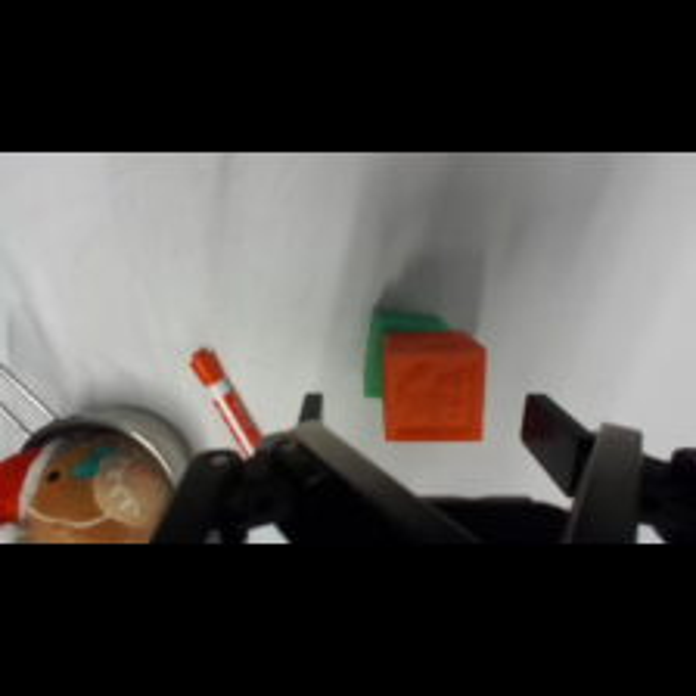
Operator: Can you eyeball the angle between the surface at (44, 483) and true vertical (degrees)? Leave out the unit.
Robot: 52
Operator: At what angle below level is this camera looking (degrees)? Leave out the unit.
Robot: 75
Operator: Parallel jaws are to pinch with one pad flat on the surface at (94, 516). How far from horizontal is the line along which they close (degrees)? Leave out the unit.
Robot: 67
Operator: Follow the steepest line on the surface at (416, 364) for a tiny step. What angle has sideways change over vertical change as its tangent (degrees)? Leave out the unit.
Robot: 84
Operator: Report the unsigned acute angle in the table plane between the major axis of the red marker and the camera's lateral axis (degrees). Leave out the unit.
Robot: 65
